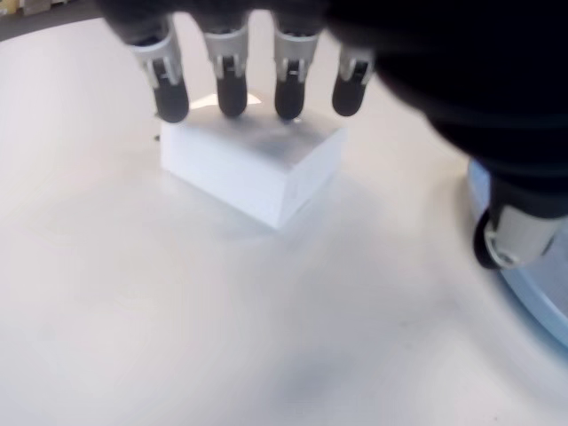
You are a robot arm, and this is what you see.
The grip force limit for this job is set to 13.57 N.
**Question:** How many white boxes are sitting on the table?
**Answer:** There is one white box on the table.

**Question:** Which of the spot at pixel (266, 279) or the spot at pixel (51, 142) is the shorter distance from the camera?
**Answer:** The spot at pixel (266, 279) is the nearer one.

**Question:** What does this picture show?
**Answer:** A black and grey robot hand reaches over a white box on a pale table, with part of a light blue round object at the right edge.

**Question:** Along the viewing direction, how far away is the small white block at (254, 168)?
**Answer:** Looks like 13.4 cm.

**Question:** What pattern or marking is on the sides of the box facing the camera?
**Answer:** None visible, plain white

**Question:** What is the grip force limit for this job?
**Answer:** The grip force limit is 13.57 N.

